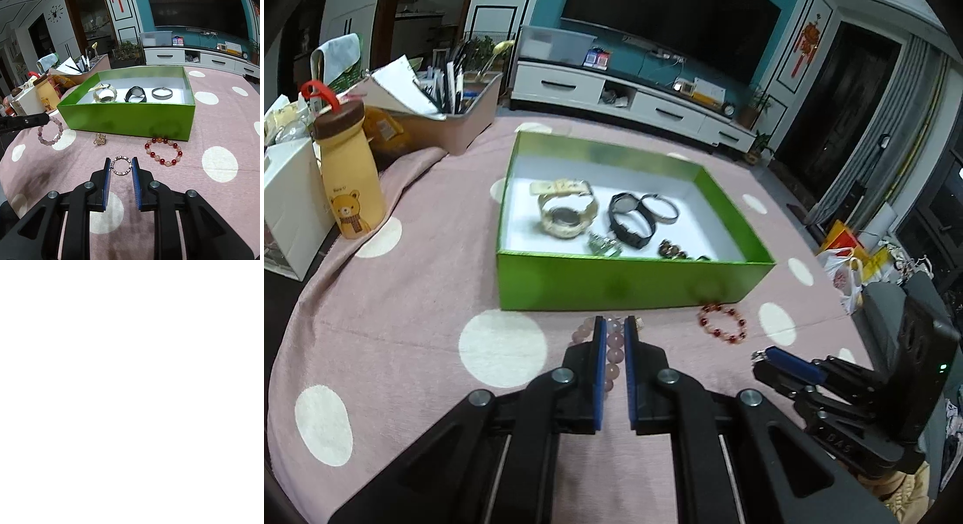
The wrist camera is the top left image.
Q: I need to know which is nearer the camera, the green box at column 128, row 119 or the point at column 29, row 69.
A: The green box at column 128, row 119, I think.
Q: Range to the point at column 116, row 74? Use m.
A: The depth is 0.362 m.
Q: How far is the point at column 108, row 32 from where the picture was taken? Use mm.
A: About 2995 mm.
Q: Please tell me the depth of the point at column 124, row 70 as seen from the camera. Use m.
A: Roughly 0.346 m from the viewpoint.
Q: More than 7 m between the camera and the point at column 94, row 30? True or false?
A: false
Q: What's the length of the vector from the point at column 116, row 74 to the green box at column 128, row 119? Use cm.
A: ~22.5 cm
